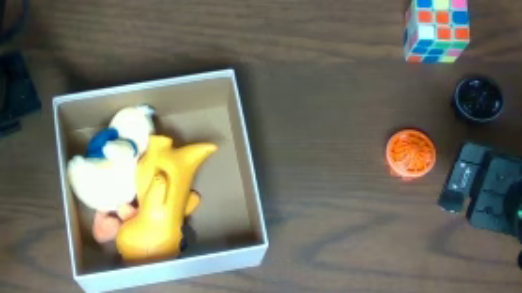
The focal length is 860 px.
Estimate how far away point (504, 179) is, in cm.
71.9
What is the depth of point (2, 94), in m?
0.746
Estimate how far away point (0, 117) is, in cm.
77.1
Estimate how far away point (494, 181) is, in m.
0.720
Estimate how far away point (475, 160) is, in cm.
73.8
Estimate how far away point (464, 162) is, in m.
0.739
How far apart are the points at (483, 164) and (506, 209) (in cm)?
4.3
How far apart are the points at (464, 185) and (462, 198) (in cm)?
1.6
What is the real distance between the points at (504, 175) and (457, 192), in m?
0.045
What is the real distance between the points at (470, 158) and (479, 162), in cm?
0.9
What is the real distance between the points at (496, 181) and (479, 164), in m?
0.024
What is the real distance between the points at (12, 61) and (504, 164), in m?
0.440
